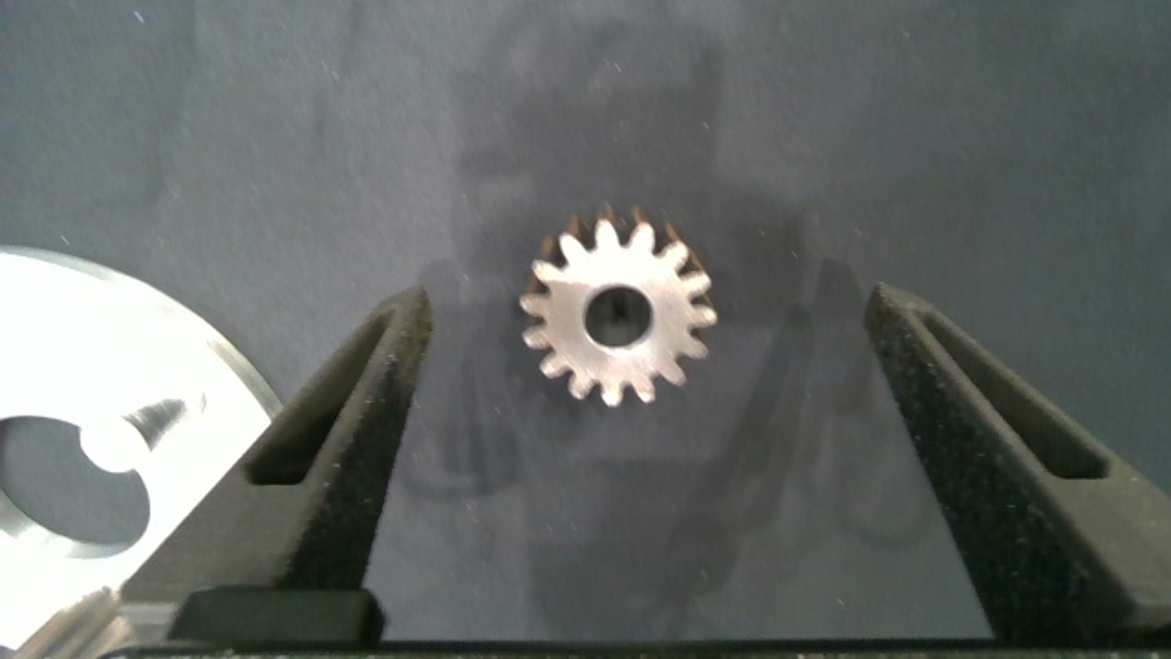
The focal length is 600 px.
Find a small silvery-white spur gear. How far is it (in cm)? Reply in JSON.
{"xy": [619, 312], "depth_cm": 15.5}
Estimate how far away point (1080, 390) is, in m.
0.163
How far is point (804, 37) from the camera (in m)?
0.133
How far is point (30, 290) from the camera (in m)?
0.141
